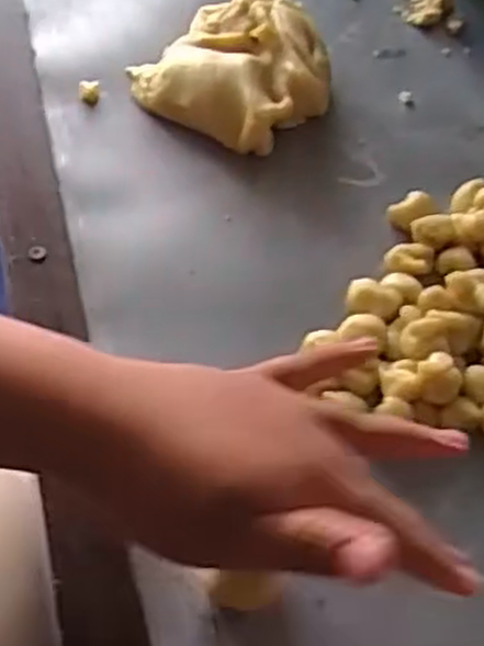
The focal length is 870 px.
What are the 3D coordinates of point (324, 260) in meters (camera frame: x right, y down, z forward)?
(0.046, -0.036, 0.502)

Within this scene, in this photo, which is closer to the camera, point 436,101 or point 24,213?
point 24,213

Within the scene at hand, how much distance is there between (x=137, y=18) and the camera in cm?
59.2

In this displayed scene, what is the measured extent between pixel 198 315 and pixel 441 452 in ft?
0.498

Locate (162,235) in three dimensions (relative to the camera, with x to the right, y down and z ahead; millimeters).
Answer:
(-46, -51, 501)

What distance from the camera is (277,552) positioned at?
0.315 metres

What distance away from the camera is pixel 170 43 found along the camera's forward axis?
55.5 centimetres

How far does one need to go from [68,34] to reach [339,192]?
0.215 metres

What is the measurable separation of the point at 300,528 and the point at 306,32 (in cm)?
35.3

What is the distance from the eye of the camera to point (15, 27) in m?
0.568

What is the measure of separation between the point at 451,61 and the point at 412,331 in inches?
9.53

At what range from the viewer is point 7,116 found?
1.718ft

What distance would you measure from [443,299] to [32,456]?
248 millimetres

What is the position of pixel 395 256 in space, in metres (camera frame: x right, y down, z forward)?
(0.086, -0.038, 0.501)

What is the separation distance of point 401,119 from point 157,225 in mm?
184

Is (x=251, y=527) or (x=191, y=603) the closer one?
(x=251, y=527)

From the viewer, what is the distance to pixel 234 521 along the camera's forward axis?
1.034ft

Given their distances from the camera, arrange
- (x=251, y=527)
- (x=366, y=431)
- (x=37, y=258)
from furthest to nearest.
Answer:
(x=37, y=258), (x=366, y=431), (x=251, y=527)

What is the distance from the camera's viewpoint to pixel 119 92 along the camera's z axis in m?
0.556

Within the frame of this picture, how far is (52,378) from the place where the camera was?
317mm

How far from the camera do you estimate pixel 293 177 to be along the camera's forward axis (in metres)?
0.541

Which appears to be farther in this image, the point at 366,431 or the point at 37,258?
the point at 37,258

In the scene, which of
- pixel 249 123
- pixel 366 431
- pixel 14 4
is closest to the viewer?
pixel 366 431
